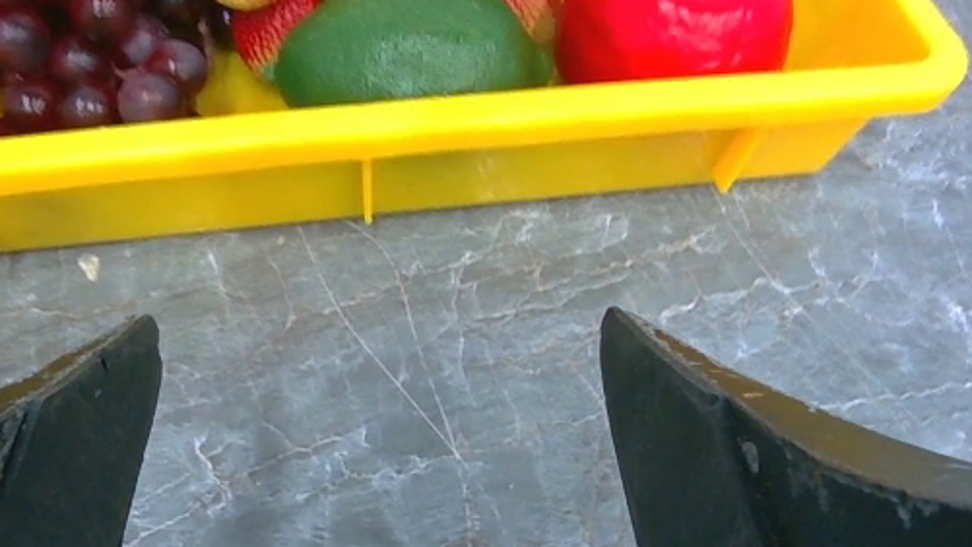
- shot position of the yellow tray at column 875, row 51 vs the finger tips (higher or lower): higher
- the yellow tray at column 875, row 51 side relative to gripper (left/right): right
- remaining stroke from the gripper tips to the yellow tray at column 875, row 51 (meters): 0.127
